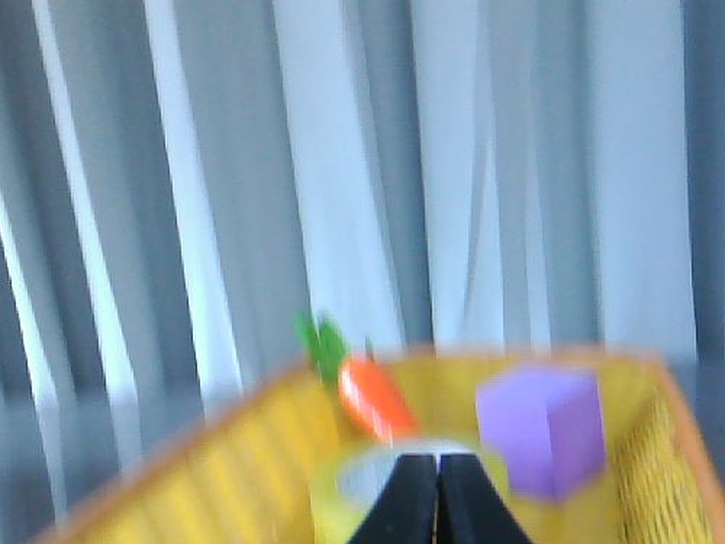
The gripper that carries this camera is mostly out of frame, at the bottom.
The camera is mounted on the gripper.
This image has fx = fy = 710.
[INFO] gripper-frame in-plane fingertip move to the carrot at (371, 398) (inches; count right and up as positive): -2, -6
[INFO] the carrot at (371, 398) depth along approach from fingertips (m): 0.38
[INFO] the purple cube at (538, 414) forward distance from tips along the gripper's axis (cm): 30
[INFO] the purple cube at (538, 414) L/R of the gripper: right
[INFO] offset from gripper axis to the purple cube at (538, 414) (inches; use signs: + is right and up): 2, -5
